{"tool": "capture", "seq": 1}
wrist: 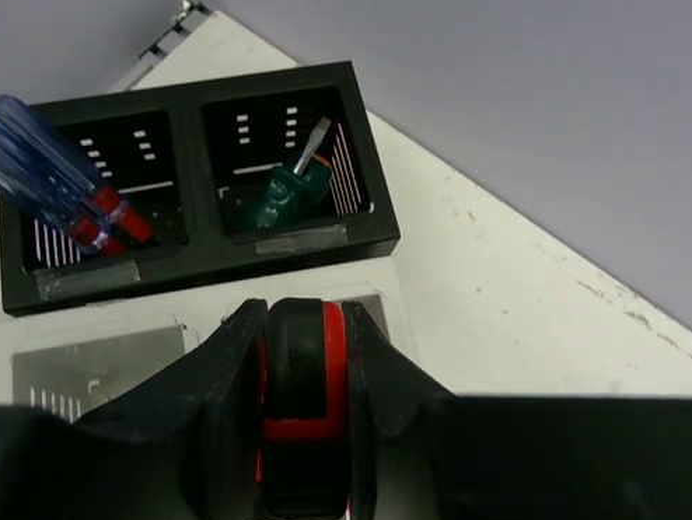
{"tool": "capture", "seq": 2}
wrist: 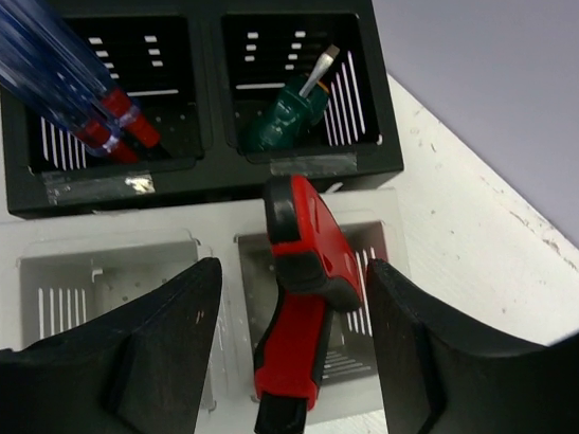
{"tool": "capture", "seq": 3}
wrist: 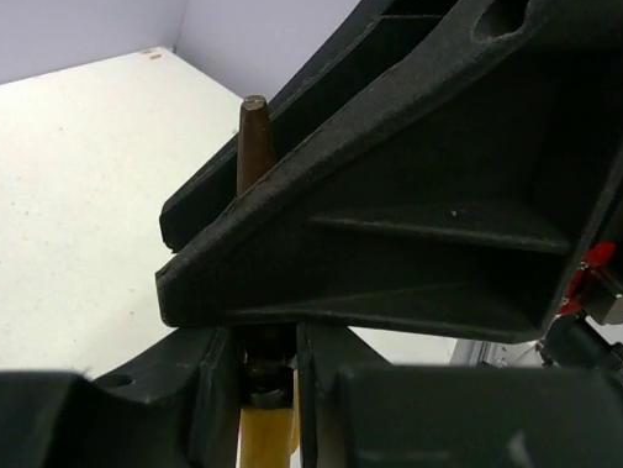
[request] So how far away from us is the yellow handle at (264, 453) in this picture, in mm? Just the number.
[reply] 125
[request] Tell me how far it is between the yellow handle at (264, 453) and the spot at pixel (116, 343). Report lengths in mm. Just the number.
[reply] 362
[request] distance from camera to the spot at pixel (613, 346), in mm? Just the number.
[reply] 463
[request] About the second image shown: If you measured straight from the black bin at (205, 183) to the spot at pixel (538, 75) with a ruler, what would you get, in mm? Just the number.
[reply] 242
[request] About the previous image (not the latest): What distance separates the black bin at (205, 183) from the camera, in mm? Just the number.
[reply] 199
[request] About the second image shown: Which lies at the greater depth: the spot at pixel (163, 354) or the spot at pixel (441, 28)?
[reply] spot at pixel (441, 28)
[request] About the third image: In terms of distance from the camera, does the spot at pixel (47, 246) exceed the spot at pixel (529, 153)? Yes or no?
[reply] Yes
